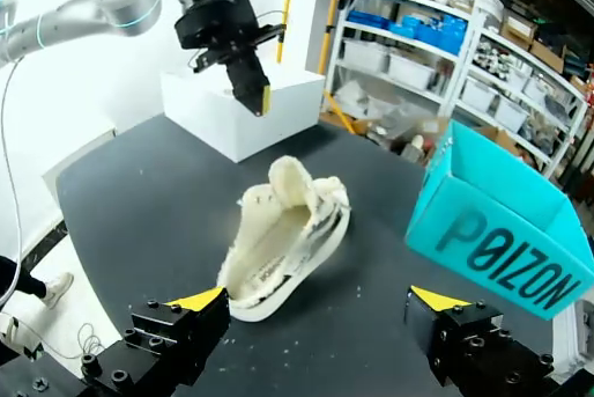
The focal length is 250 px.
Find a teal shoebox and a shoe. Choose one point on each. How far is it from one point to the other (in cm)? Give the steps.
Teal shoebox: pixel (498, 237), depth ≈ 29.3 cm
Shoe: pixel (286, 235), depth ≈ 32.8 cm
Gap in the image plane ≈ 31.4 cm
Depth gap = 32.8 - 29.3 = 3.5 cm
Total distance = sqrt(gap in the image plane^2 + depth gap^2) = sqrt(31.4^2 + 3.5^2) = 31.6 cm
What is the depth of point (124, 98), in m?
0.975
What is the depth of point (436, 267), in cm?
37.3
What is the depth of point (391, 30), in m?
1.692
